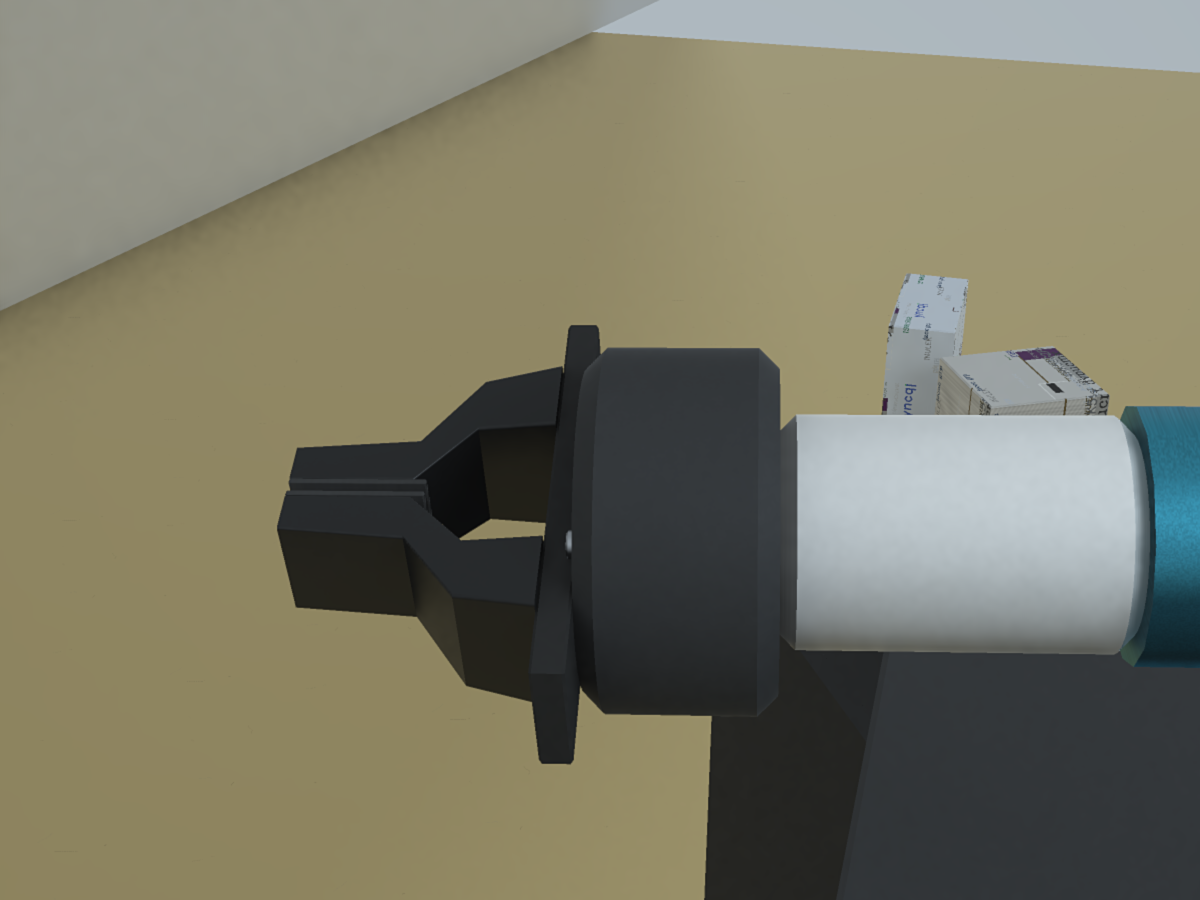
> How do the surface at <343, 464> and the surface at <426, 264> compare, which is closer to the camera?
surface at <343, 464>
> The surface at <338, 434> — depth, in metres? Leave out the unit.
2.75
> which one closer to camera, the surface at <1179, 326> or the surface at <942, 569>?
surface at <942, 569>
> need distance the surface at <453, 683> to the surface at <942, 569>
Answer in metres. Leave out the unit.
1.89
